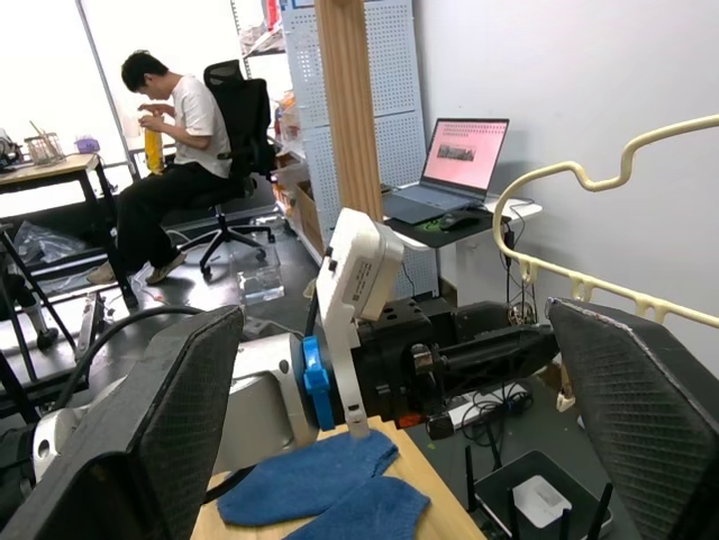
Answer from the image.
Euclidean distance the surface at (206, 404) to the surface at (297, 432): 15.4 centimeters
depth margin the surface at (47, 462) over the surface at (206, 404): 12.6 centimeters
the surface at (648, 299) / the surface at (630, 399) distance: 13.8 centimeters
the surface at (648, 299) depth value: 18.8 centimeters
the surface at (461, 360) camera distance: 22.7 centimeters
lens-to-surface at (297, 432) distance: 22.3 centimeters
